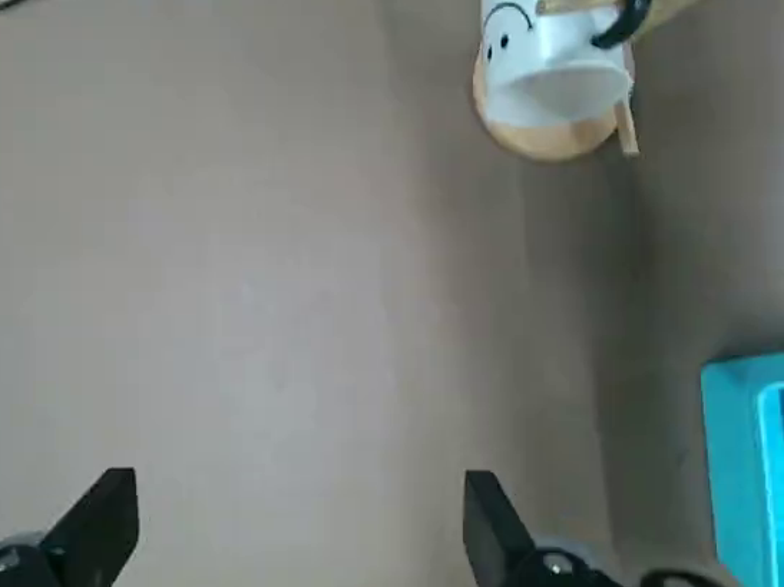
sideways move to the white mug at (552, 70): Right 139 millimetres
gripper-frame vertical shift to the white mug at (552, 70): Up 165 millimetres
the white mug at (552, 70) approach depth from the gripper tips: 207 millimetres
